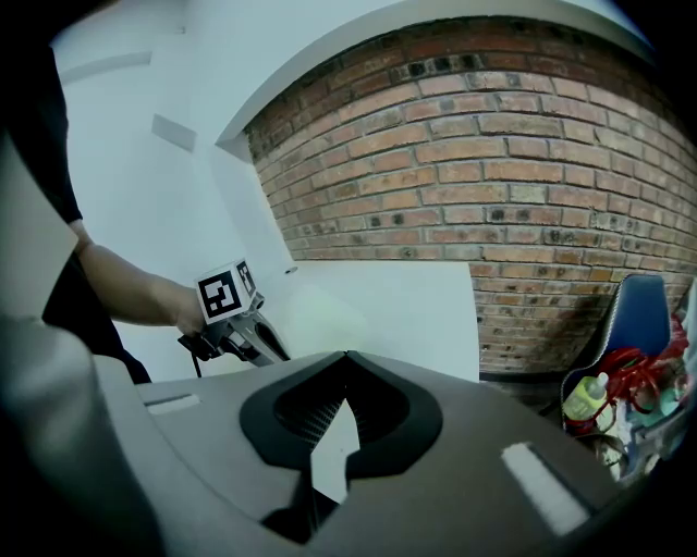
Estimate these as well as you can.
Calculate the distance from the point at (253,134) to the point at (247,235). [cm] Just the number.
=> 46.1
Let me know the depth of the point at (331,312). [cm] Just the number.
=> 43.5
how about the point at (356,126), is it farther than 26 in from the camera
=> Nope
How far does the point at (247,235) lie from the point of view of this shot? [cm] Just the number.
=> 66.2
